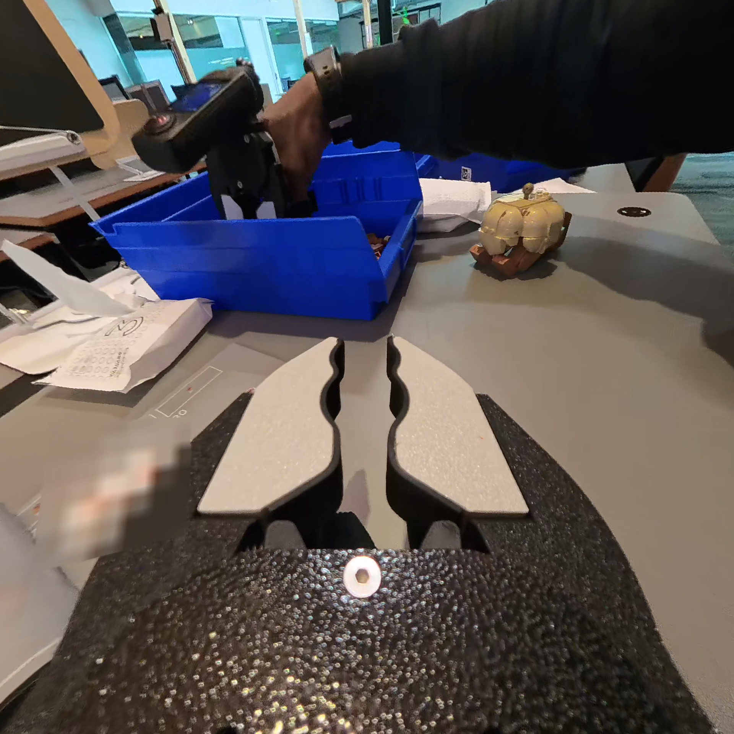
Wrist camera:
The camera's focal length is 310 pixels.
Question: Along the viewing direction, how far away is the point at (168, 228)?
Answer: That's 274 mm.

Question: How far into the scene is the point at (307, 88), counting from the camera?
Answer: That's 290 mm.

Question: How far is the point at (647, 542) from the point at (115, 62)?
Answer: 7471 mm or so.

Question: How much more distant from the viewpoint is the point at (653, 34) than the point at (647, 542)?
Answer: That's about 57 mm.

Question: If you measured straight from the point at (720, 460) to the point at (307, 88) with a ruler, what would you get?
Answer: Best guess: 418 mm.

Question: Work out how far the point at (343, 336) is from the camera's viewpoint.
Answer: About 289 mm from the camera.

